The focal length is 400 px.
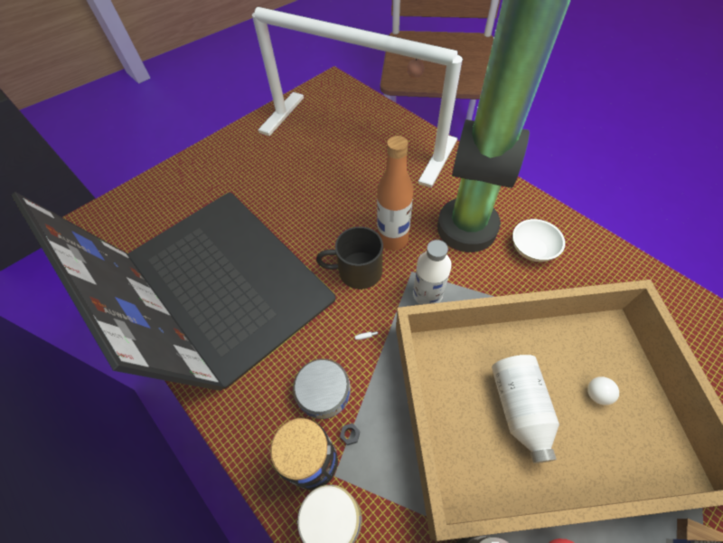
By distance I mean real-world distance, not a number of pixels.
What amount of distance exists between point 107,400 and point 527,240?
1141mm

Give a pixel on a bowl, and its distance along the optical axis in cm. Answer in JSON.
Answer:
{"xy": [538, 240], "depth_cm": 76.3}

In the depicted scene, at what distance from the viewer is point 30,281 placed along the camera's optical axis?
1.64 meters

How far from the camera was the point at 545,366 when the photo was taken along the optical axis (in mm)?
634

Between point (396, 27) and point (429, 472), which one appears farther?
point (396, 27)

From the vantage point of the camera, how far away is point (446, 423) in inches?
23.40

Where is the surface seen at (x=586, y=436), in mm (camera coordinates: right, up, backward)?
(323, -237, -577)

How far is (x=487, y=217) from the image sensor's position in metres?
0.72

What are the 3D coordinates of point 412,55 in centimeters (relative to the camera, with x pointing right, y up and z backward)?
(9.0, 38.2, -71.1)

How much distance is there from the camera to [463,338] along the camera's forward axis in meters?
0.66

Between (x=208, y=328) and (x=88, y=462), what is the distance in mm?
394

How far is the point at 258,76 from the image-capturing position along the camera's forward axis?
2.36m

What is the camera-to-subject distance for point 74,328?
151.9 cm

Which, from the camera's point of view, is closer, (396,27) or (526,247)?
(526,247)

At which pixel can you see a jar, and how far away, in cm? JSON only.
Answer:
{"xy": [329, 516], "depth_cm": 44.3}

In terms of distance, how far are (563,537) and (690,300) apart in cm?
45.8

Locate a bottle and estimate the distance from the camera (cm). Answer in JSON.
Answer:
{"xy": [395, 196], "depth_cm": 64.6}

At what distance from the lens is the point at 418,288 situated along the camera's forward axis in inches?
26.24

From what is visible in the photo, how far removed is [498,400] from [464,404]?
52 millimetres
